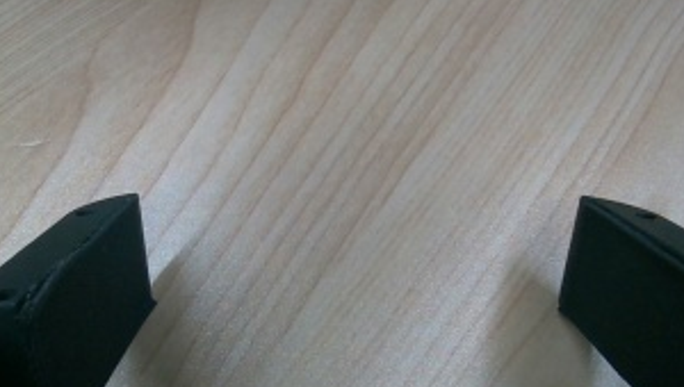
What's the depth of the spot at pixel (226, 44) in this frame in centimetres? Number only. 12.9
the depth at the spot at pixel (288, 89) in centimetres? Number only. 12.3
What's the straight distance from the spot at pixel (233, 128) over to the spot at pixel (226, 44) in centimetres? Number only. 2.7
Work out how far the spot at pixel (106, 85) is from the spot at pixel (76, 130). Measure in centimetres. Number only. 1.4
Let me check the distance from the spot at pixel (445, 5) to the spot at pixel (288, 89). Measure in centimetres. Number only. 5.2
